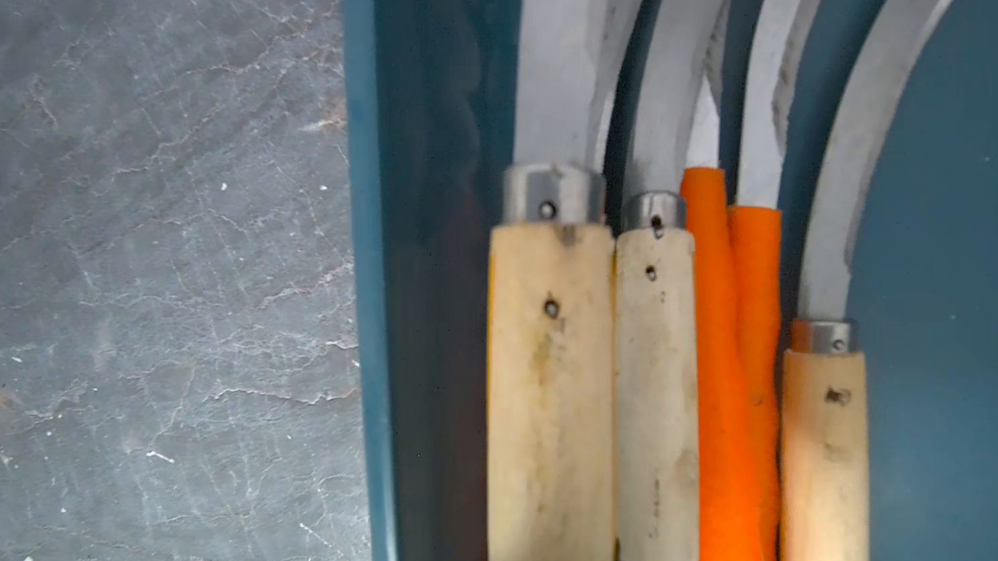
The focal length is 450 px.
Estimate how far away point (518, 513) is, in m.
0.070
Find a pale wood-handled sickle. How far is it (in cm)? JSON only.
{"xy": [827, 428], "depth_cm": 12.3}
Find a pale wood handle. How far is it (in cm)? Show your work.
Position in the image: (551, 481)
Opposite edges: (487, 482), (613, 481)
Apparent size = sqrt((613 - 487)^2 + (482 - 481)^2) = 126 px
Actual size ≈ 2.0 cm
Distance from the camera = focal length * actual size / apparent size = 450 * 2.0 / 126 = 7.1 cm
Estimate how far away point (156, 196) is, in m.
0.192
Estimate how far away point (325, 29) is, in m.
0.168
